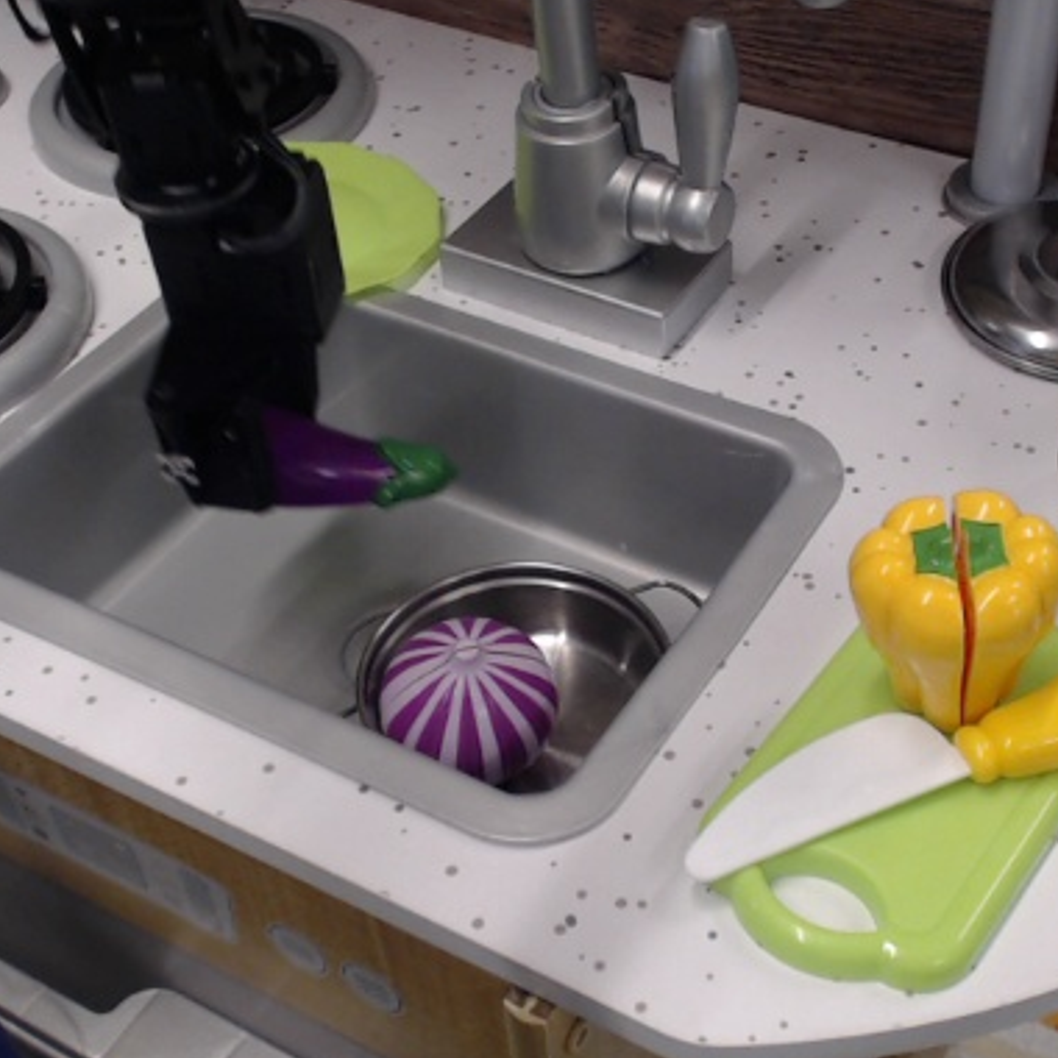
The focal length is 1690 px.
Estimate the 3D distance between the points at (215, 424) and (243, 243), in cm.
5.5
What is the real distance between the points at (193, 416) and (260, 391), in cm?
7.0
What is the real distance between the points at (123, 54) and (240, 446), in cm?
11.3
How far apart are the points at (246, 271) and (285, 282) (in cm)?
1.1
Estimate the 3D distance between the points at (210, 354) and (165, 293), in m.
0.023
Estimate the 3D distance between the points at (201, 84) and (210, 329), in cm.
7.7
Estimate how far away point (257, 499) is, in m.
0.519
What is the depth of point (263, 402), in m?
0.563
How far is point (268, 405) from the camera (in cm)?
56.4
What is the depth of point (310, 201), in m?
0.473
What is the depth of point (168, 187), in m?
0.463
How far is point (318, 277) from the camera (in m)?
0.485
